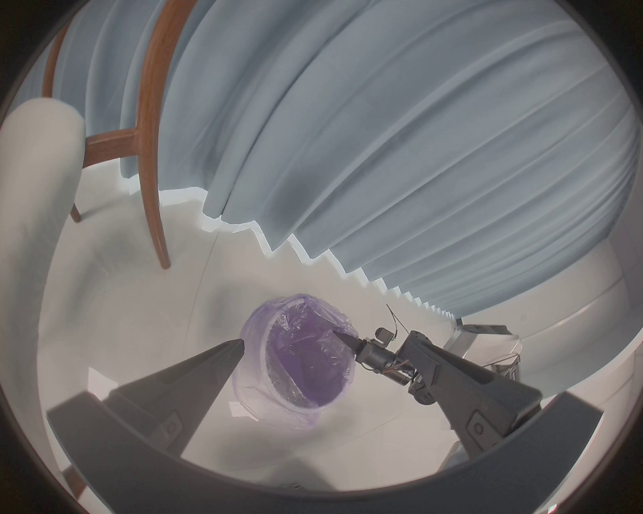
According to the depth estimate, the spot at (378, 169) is 45cm from the camera.
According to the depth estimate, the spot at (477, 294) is 131cm from the camera.
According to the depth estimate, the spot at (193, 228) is 47cm from the camera.
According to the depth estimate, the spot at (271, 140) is 32cm from the camera.
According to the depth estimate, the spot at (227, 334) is 42cm from the camera.
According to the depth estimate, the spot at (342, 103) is 31cm from the camera.
